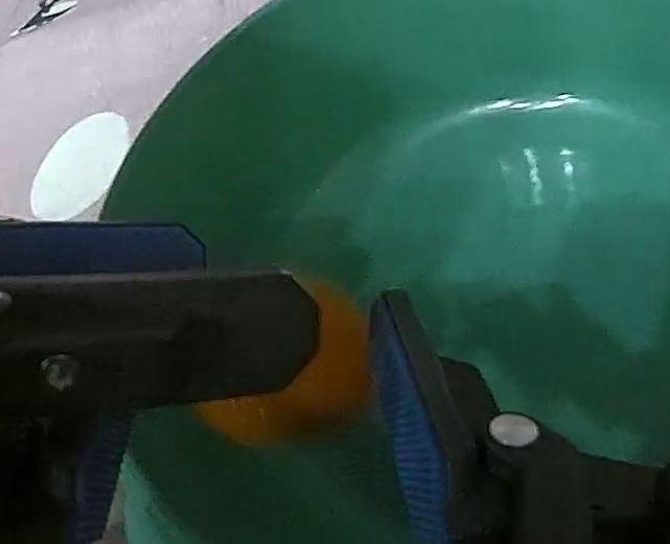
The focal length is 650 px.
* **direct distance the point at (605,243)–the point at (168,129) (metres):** 0.14
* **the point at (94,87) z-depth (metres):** 0.35
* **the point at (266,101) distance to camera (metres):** 0.21
